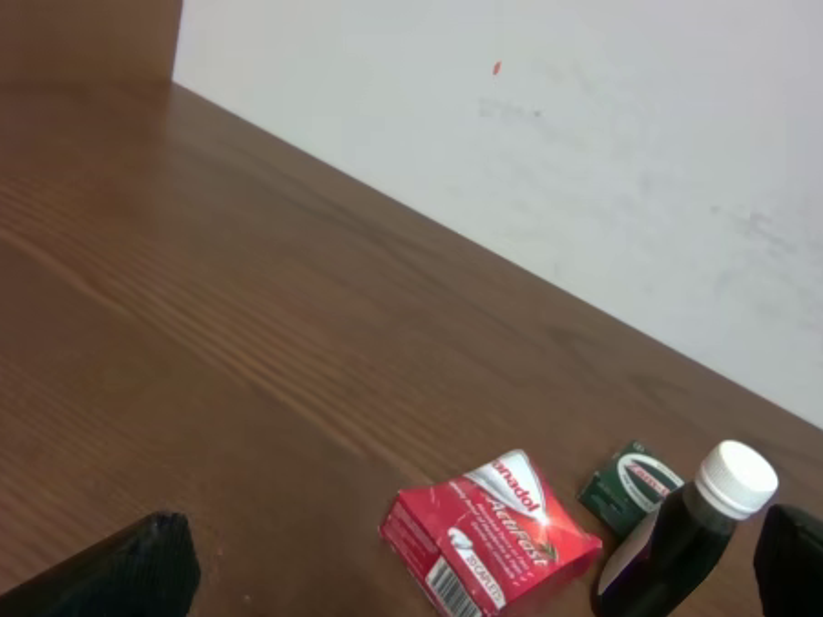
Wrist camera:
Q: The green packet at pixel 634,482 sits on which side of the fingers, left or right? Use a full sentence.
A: To reach the green packet at pixel 634,482, the hand has to go right.
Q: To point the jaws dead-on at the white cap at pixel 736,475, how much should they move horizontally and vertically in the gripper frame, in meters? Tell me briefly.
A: Move 0.12 meters right and 0.10 meters down.
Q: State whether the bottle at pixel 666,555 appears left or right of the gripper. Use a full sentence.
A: To reach the bottle at pixel 666,555, the hand has to go right.
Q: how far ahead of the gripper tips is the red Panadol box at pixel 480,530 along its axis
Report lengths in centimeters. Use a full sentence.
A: Counting only the direction the gripper points, the red Panadol box at pixel 480,530 is ahead of the jaw tips by 13 centimeters.
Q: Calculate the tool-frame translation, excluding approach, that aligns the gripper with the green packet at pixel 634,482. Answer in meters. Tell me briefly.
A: Move 0.11 meters right and 0.17 meters down.
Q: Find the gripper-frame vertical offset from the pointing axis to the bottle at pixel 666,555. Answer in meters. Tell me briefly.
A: It's 0.14 meters down.
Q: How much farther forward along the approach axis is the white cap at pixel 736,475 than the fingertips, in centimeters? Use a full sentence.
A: The forward offset of the white cap at pixel 736,475 from the gripper's fingertips along the tool axis is 13 centimeters.
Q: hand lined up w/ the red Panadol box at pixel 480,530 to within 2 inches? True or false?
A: false
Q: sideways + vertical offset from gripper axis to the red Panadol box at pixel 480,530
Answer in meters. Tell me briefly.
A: Move the gripper 0.01 meters right and 0.13 meters down.
